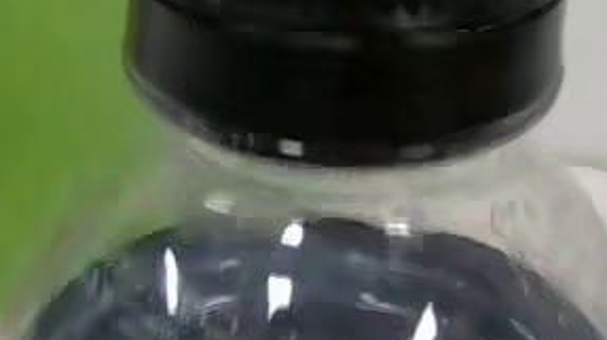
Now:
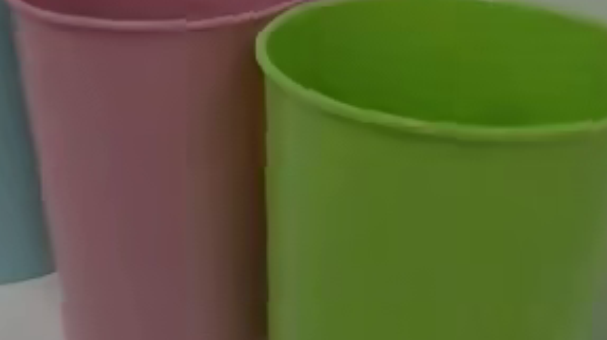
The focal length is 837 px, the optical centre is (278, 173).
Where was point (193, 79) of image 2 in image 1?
out of view
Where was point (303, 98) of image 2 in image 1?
out of view
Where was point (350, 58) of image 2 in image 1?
out of view
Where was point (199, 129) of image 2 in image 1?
out of view
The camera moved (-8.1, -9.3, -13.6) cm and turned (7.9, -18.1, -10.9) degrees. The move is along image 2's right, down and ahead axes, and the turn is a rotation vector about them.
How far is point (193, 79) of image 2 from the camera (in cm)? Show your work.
Same point in image 1: out of view, so can't triangulate
Estimated depth ~ 37.3 cm
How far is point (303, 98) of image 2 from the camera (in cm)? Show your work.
Same point in image 1: out of view, so can't triangulate
Estimated depth ~ 29.7 cm
